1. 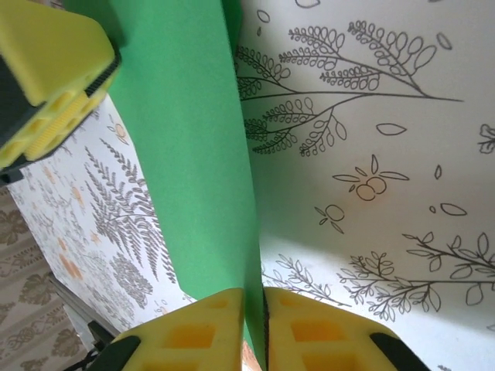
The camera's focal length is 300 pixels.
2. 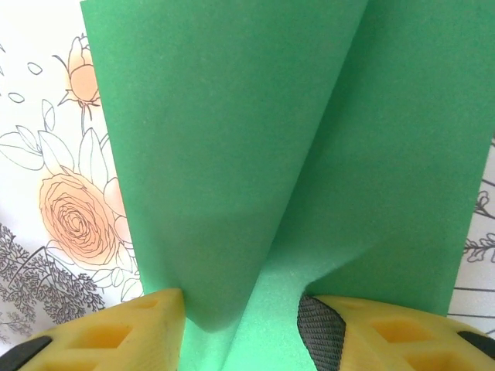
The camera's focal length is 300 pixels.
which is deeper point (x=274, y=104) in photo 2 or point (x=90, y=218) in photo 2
point (x=90, y=218) in photo 2
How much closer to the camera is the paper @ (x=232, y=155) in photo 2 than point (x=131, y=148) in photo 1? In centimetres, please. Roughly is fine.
9 cm
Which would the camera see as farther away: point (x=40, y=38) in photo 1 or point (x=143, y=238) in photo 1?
point (x=143, y=238) in photo 1
